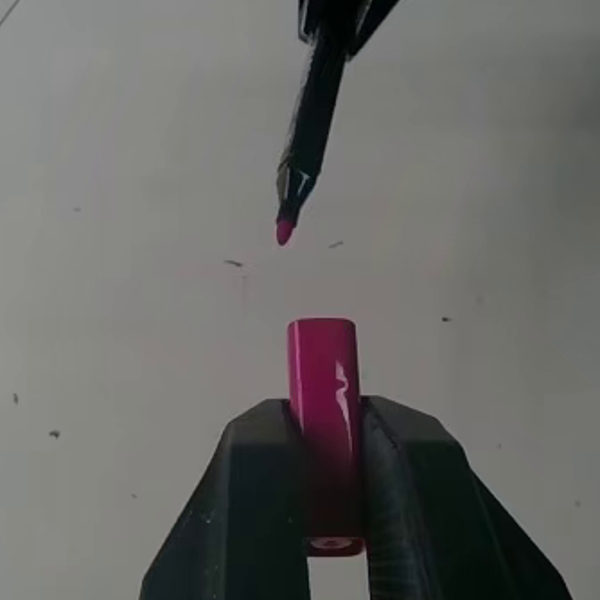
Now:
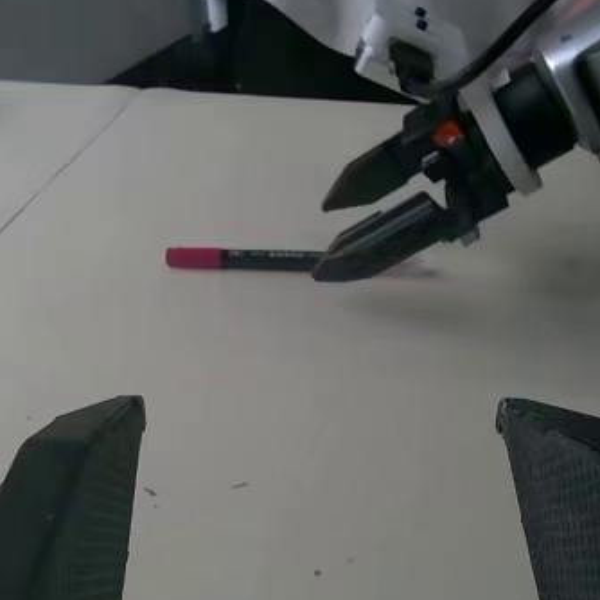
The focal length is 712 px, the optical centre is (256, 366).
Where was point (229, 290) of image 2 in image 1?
[272, 53]
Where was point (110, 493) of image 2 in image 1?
on the gripper
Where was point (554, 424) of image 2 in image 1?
on the gripper
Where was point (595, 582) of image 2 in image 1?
on the gripper
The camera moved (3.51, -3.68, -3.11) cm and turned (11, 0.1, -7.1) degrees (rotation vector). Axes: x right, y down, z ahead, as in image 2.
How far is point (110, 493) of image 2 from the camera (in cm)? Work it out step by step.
Same point in image 1: it moves with the camera, so can't triangulate
Depth ≈ 8.5 cm
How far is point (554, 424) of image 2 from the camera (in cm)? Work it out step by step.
Same point in image 1: it moves with the camera, so can't triangulate
Depth ≈ 8.4 cm
